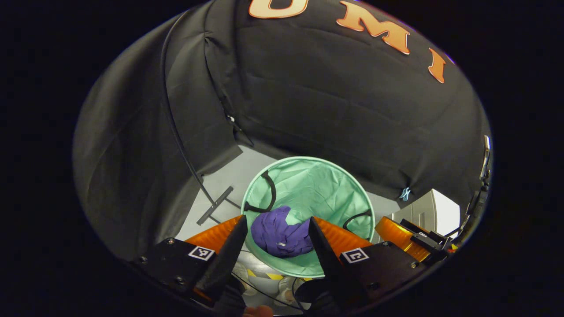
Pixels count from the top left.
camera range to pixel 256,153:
83.6 cm
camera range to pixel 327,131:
67.8 cm
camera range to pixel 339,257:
7.3 cm
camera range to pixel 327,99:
55.5 cm
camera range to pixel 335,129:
65.1 cm
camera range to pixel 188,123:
53.7 cm
